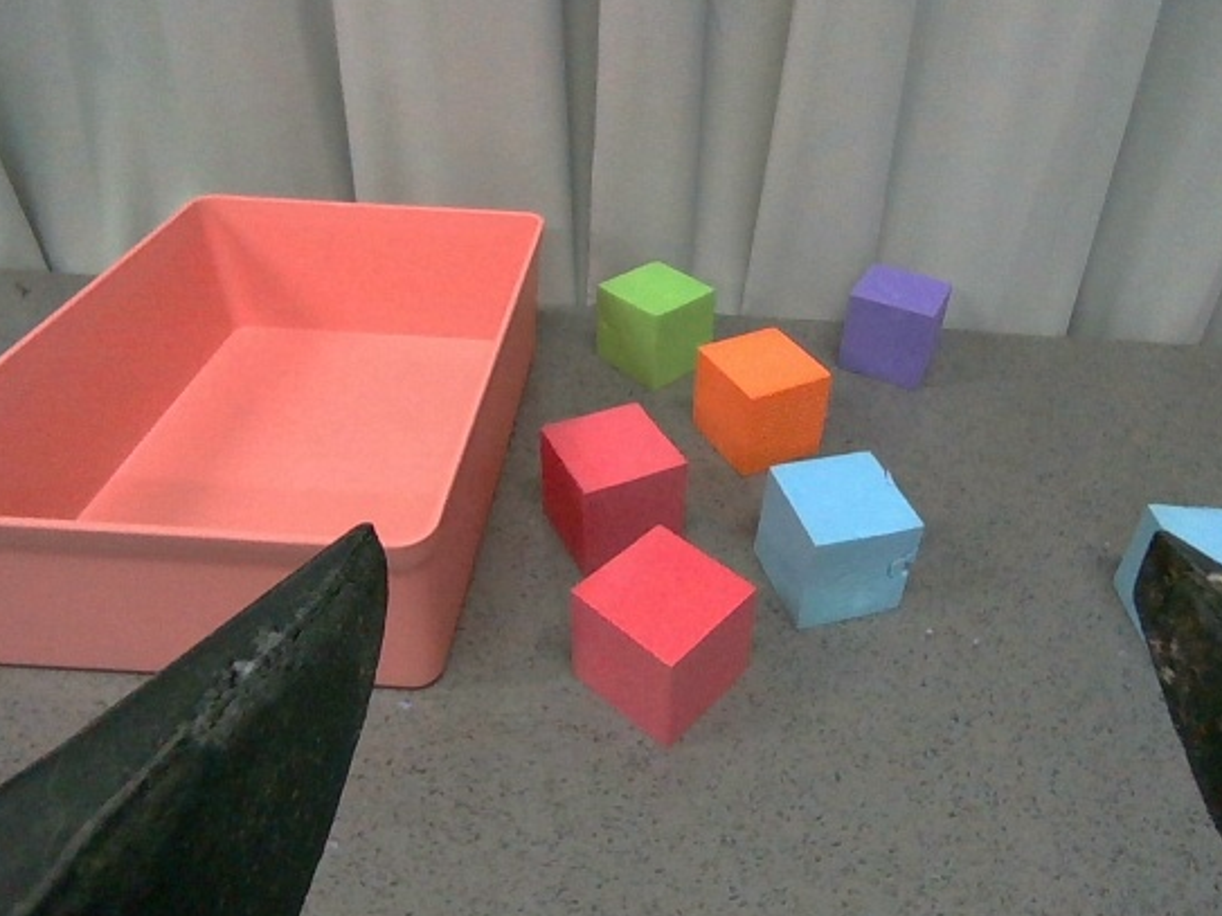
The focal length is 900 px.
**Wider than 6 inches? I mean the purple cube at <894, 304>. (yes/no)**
No.

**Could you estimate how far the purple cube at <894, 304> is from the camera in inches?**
24.8 inches.

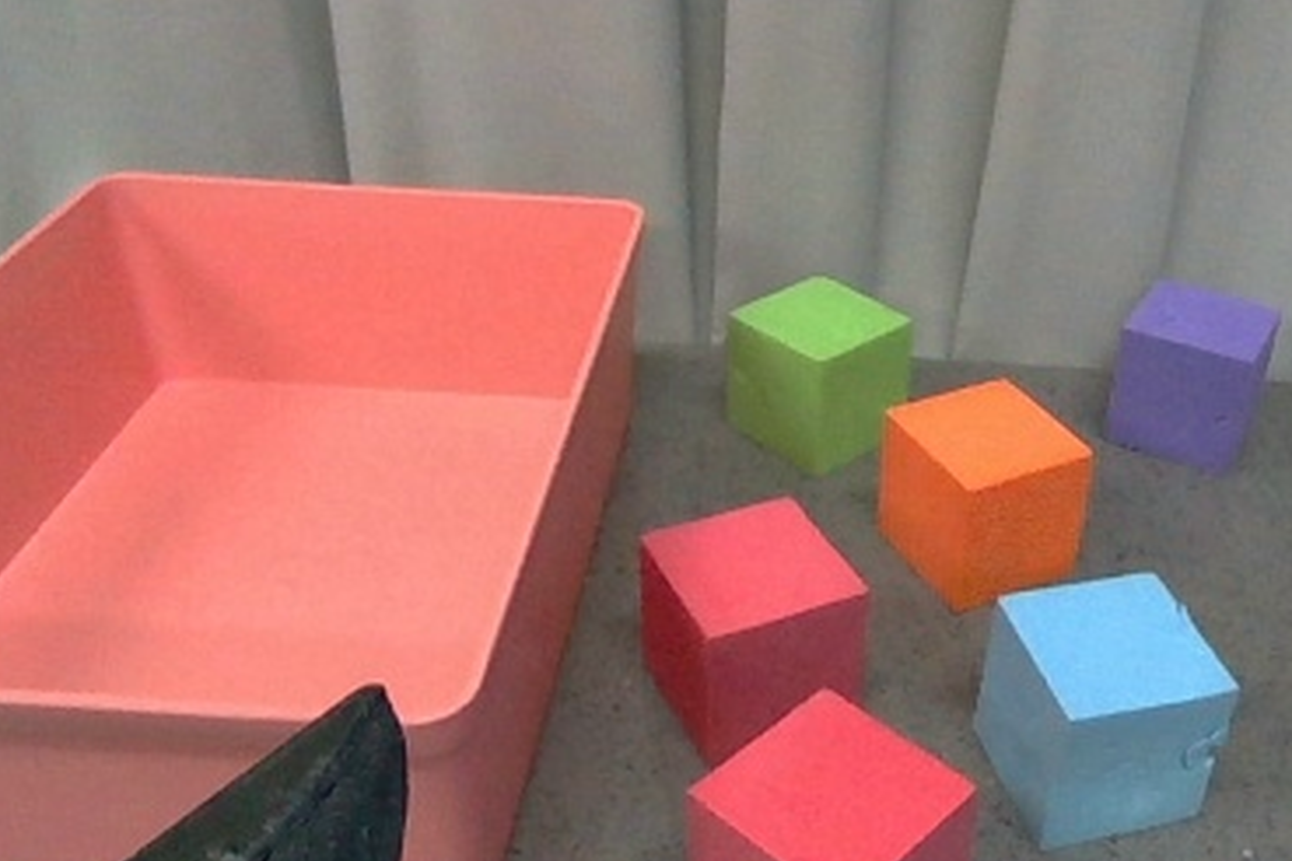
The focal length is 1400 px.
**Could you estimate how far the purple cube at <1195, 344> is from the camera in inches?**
24.7 inches.

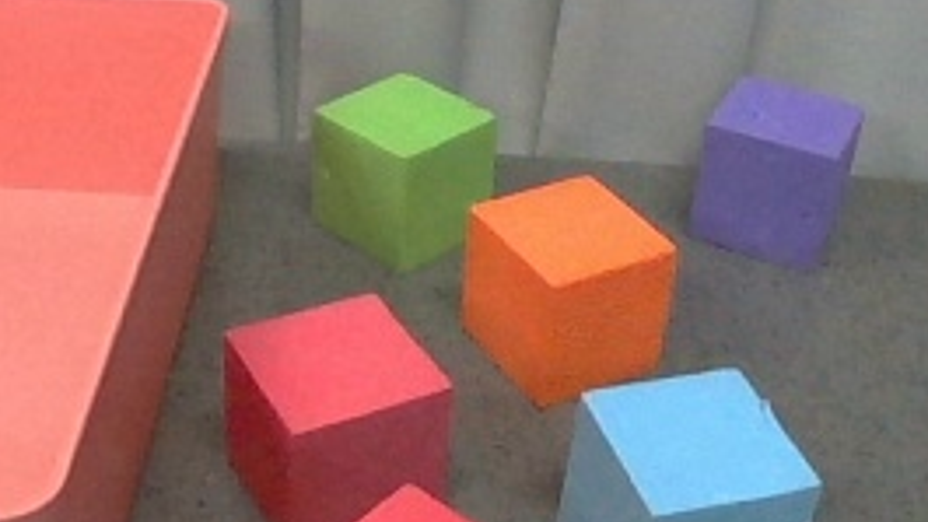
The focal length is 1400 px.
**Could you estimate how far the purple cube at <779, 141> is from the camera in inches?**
24.8 inches.

